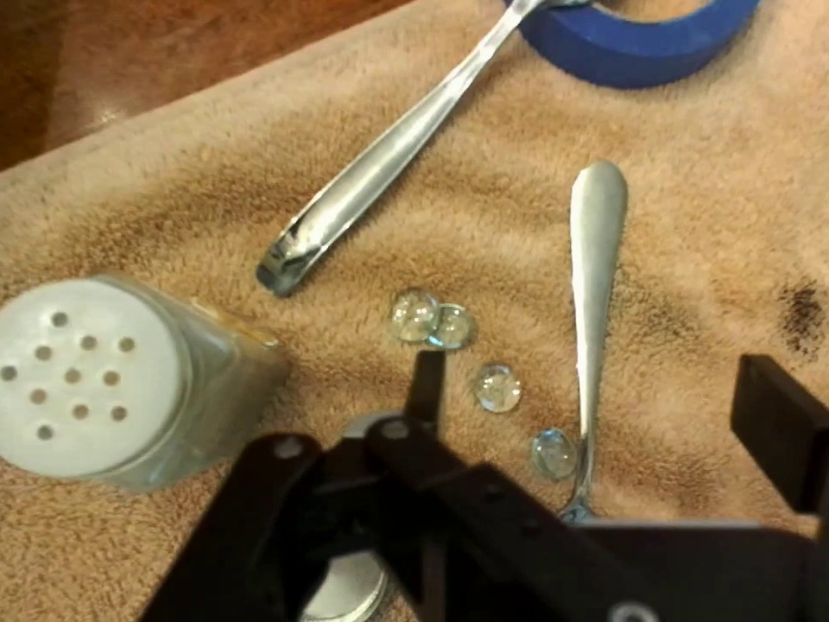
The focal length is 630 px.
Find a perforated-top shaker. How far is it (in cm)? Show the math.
Pixel: (123, 381)
Opposite edges: (85, 478), (153, 290)
Size in the image = √((153 − 85)² + (478 − 290)²) = 200 px
Physical size ≈ 4.0 cm
Distance = focal length × physical size ÷ size in the image = 630 × 4.0 ÷ 200 = 12.6 cm
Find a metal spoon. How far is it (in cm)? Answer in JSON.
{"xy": [598, 197], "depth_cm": 25.4}
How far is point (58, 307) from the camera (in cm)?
12.8
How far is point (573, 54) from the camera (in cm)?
24.9
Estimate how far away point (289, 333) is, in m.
0.233
